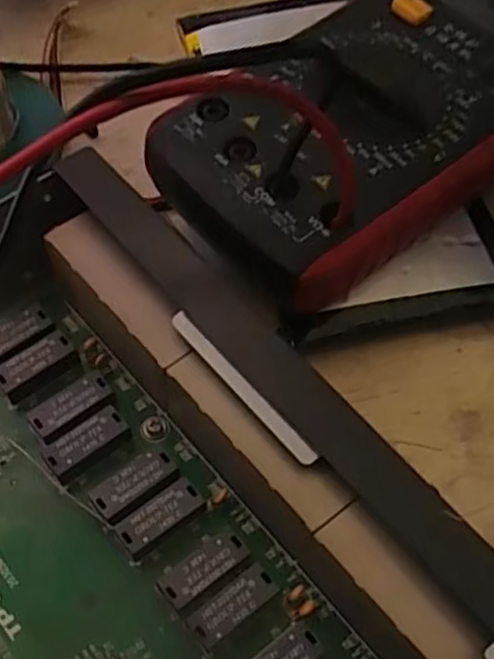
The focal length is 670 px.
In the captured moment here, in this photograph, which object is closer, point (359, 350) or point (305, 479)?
point (305, 479)

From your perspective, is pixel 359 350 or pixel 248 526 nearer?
pixel 248 526

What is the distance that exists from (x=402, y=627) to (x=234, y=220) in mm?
122

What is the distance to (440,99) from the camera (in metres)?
0.234

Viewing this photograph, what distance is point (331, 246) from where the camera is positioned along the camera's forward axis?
200 millimetres

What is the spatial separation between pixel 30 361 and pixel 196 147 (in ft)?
0.268

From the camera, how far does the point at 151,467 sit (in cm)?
18.2

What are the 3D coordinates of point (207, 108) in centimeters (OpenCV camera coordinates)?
(-1.3, -6.6, 22.5)

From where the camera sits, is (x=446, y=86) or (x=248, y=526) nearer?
(x=248, y=526)

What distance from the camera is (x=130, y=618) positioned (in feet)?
0.541

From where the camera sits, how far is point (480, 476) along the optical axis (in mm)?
206

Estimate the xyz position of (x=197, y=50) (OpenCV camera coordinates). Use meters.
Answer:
(-0.021, -0.106, 0.290)

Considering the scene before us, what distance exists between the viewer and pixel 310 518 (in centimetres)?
15.9

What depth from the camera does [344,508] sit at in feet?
0.529

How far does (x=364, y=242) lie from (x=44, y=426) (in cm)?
10.7

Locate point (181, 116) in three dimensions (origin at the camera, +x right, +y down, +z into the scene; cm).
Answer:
(-2.1, -6.3, 22.3)

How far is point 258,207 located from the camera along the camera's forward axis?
20.5 centimetres

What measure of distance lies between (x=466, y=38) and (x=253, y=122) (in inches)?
3.10

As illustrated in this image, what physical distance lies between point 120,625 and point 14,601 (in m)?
0.030

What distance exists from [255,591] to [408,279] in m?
0.115

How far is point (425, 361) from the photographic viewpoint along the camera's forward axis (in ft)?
0.747
